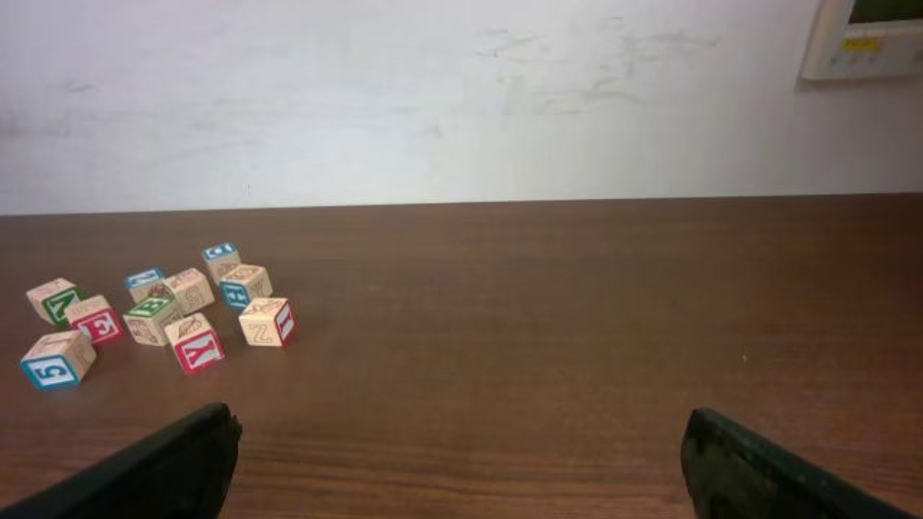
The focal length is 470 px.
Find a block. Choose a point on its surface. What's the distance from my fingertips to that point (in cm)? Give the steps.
Where the fingertips would meet: pixel (456, 429), depth ≈ 9.5 cm
Block: pixel (55, 362), depth ≈ 35.3 cm
Forward = object depth − fingertip depth = 35.3 − 9.5 = 25.8 cm
Right of the fingertips ≈ -30.6 cm
Down from the fingertips ≈ 4.5 cm
Straight-line distance = √(forward² + right² + down²) = √(25.8² + (-30.6)² + 4.5²) = 40.3 cm
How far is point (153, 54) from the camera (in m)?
0.566
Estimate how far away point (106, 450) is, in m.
0.307
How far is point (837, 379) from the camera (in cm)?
32.4
